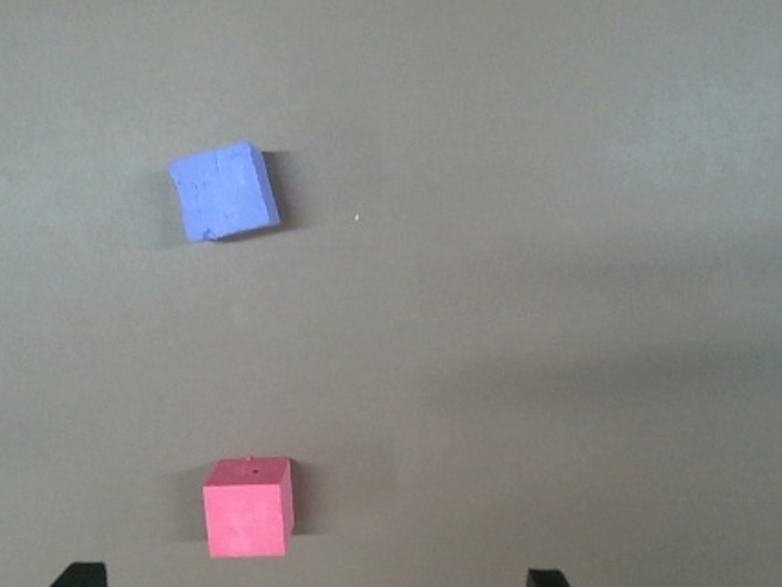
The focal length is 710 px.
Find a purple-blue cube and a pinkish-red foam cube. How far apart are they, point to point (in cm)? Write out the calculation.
Purple-blue cube: at (223, 185), depth ≈ 50.3 cm
Pinkish-red foam cube: at (249, 489), depth ≈ 54.1 cm
Difference across the image ≈ 22.4 cm
Depth difference = 54.1 − 50.3 = 3.8 cm
Distance = √(difference across the image² + depth difference²) = √(22.4² + 3.8²) = 22.7 cm
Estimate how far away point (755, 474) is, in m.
0.593
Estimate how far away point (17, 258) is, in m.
0.571
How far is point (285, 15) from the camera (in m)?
0.537
